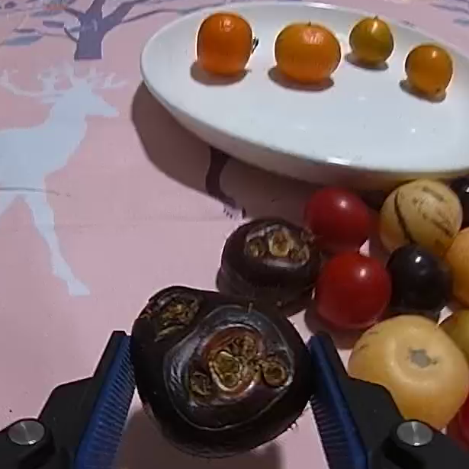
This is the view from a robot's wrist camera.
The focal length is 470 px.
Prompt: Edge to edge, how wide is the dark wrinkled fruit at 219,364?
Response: 4.2 centimetres.

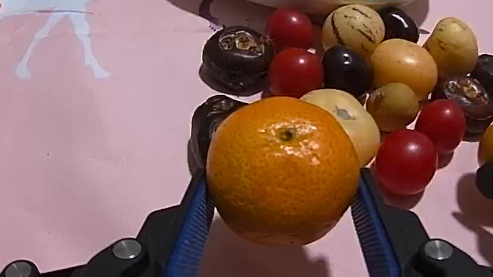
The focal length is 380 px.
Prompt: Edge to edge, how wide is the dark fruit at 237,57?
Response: 3.8 centimetres.

